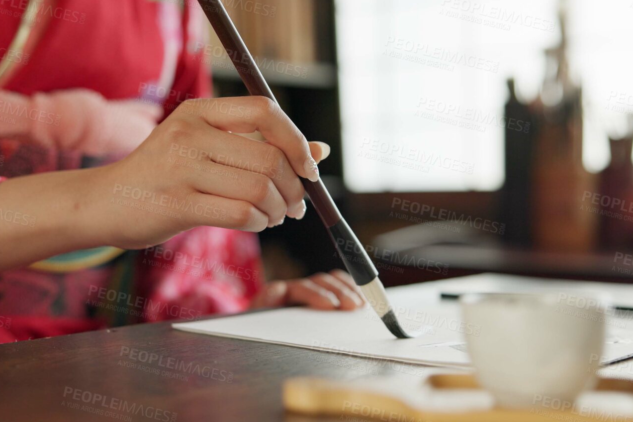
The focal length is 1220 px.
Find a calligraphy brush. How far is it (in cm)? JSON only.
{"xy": [316, 188], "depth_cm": 70.3}
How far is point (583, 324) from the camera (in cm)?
50.2
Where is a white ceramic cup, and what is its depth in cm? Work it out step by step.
Position in the image: (535, 345)
Edge pixels: (468, 341), (603, 347)
Apparent size = √((603 − 468)² + (347 − 341)²) = 135 px
Actual size ≈ 5.6 cm
Distance from the camera = focal length × actual size ÷ apparent size = 1220 × 5.6 ÷ 135 = 50.6 cm
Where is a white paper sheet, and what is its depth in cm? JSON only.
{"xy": [385, 345], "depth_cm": 67.5}
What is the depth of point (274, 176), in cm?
69.3
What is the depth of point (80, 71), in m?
0.998
